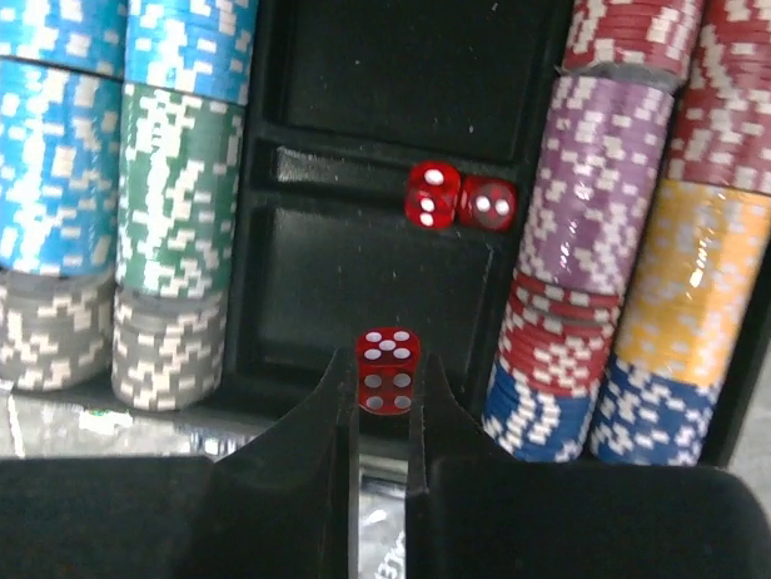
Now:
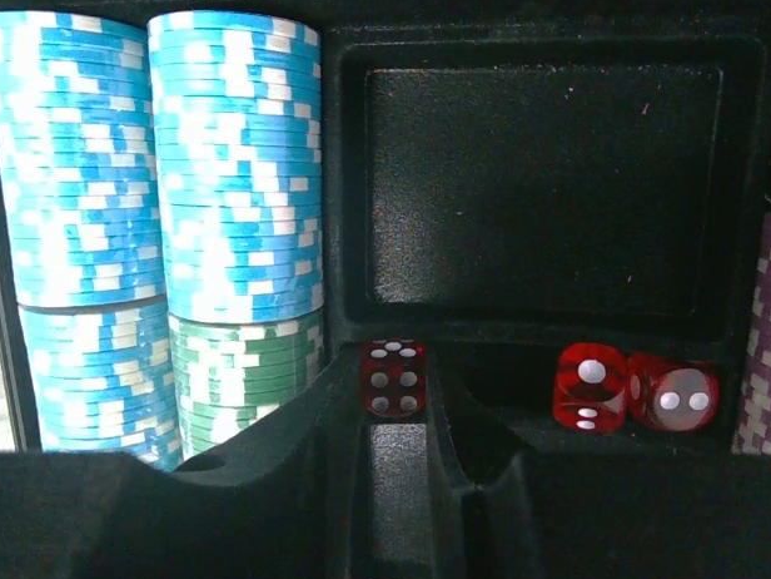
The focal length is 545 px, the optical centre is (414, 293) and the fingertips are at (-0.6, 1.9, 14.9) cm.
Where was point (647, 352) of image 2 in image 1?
[472, 172]
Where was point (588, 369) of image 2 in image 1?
[431, 176]
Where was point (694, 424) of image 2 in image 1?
[499, 224]
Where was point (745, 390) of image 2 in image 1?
[530, 200]
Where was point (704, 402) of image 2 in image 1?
[505, 209]
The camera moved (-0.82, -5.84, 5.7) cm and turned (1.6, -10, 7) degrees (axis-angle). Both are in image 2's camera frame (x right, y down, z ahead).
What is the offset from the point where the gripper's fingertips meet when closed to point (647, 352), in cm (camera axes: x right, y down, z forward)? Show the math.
Same point in image 1: (472, 172)
Lens distortion: small
With the camera's turn undone = (472, 172) rotated by (-1.6, 10, -7) degrees = (555, 172)
Parallax in y = 172 - 352 = -180 px
Pixels from centre = 172 - 293 = -121 px
Depth = (focal length × move down - pixels from centre × move ahead) / parallax = (545 × (-5.84) - (-121) × 5.7) / (-180) = (-3182.8 - (-689.7)) / (-180) = -2493.1 / (-180) = 13.9 cm
Right of the camera = (x - centre x) × depth / focal length = (647 - 414) × 13.9 / 545 = 5.9 cm
Down from the camera = (y - centre y) × depth / focal length = (352 - 293) × 13.9 / 545 = 1.5 cm
From the fingertips = (right, down, depth) - fingertips = (5.9, 1.5, 13.9) - (-0.6, 1.9, 14.9) = (6.5, -0.4, -1.0) cm
Is that point where the fingertips would close? no
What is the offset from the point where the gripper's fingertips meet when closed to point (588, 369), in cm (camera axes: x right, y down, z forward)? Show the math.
Same point in image 1: (431, 176)
Lens distortion: small
With the camera's turn undone = (431, 176) rotated by (-1.6, 10, -7) degrees = (513, 183)
Parallax in y = 183 - 369 = -186 px
Pixels from centre = 183 - 293 = -110 px
Depth = (focal length × move down - pixels from centre × move ahead) / parallax = (545 × (-5.84) - (-110) × 5.7) / (-186) = (-3182.8 - (-627)) / (-186) = -2555.8 / (-186) = 13.7 cm
Right of the camera = (x - centre x) × depth / focal length = (588 - 414) × 13.7 / 545 = 4.4 cm
Down from the camera = (y - centre y) × depth / focal length = (369 - 293) × 13.7 / 545 = 1.9 cm
From the fingertips = (right, down, depth) - fingertips = (4.4, 1.9, 13.7) - (-0.6, 1.9, 14.9) = (5.0, 0.0, -1.2) cm
Is that point where the fingertips would close? maybe
